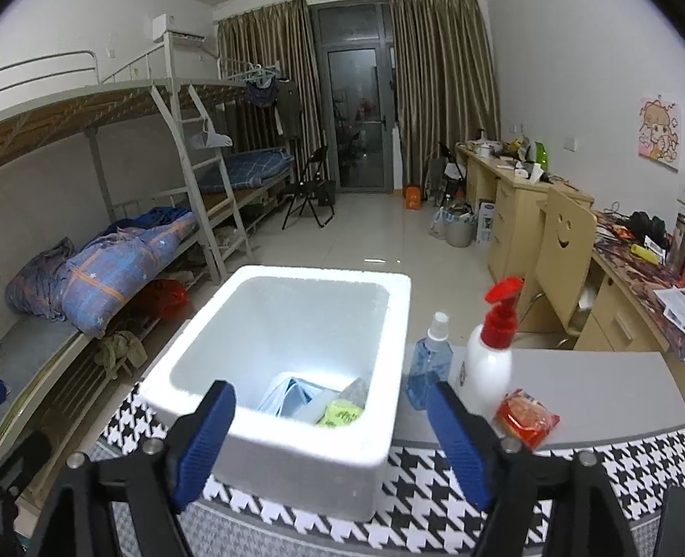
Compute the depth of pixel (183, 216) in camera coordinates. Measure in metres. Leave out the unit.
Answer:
1.630
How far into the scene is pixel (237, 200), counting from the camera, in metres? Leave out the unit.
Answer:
2.417
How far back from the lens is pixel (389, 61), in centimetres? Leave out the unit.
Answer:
286.5
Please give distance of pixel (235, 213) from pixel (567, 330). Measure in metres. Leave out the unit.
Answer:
2.008
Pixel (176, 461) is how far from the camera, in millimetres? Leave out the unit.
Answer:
61
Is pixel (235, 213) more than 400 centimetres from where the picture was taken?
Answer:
no
